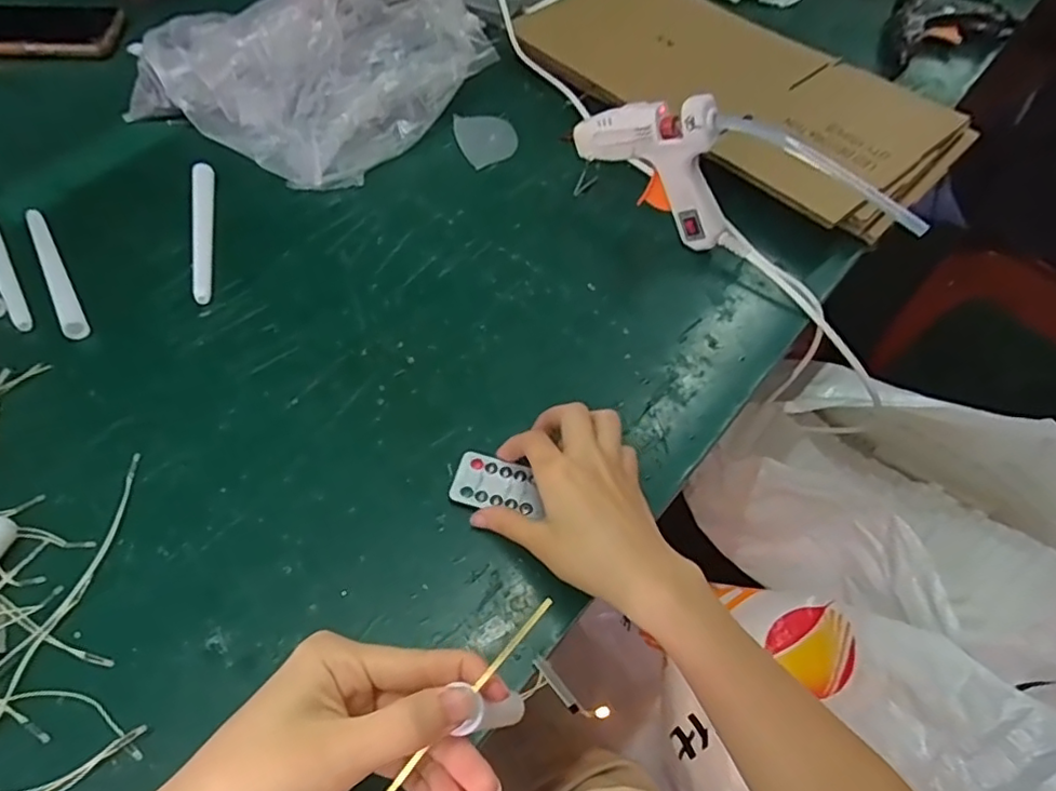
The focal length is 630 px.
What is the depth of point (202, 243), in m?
0.521
